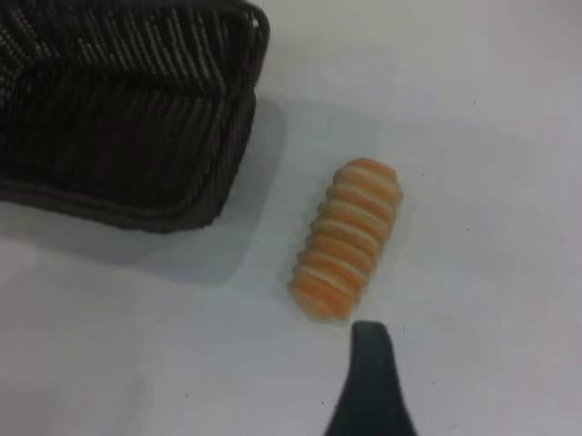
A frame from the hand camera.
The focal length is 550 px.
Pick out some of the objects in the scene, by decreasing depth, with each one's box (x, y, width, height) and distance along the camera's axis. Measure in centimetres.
1. black wicker basket: [0, 0, 269, 232], 54.4 cm
2. orange striped bread: [291, 158, 111, 161], 44.4 cm

